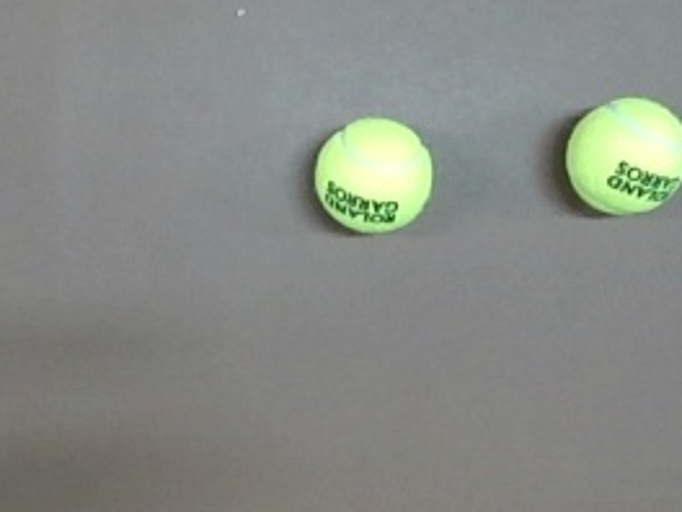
[INFO] the tennis ball at (375,161) width (real): 7 cm
